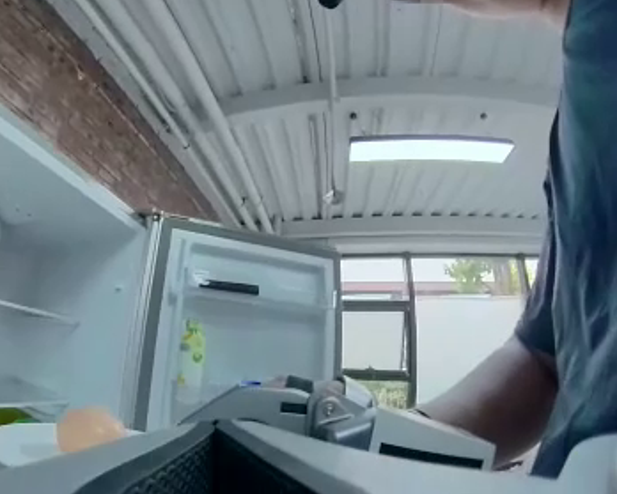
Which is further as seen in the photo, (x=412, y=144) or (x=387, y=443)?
(x=412, y=144)

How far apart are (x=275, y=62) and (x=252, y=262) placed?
63.51 inches

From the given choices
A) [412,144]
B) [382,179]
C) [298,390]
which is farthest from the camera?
[382,179]

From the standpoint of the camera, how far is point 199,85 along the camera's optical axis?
1.330 metres

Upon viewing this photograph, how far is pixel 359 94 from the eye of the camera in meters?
1.748

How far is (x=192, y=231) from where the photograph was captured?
0.575 meters

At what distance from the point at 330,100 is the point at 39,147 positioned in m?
1.712

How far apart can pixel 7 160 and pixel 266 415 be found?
0.518 metres

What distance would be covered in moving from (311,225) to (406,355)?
1.958m

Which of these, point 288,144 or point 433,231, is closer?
point 288,144

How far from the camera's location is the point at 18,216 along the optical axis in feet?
1.195

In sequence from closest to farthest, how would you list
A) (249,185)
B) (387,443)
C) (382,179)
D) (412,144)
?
1. (387,443)
2. (412,144)
3. (249,185)
4. (382,179)

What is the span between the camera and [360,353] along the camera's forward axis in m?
3.175

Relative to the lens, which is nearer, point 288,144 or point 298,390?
point 298,390

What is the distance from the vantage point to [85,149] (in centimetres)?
93.2

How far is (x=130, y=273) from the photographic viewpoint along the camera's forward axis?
0.507m

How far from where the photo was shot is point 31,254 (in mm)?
505

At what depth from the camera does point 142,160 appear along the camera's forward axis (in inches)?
55.27

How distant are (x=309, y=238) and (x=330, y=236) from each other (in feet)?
0.852

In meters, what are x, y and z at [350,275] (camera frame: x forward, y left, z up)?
(3.587, -0.546, -0.361)

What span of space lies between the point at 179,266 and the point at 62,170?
30.0cm

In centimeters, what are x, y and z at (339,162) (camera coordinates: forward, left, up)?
(254.2, -29.8, 77.8)

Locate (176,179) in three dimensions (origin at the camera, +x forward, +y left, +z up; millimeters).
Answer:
(1837, 954, 539)
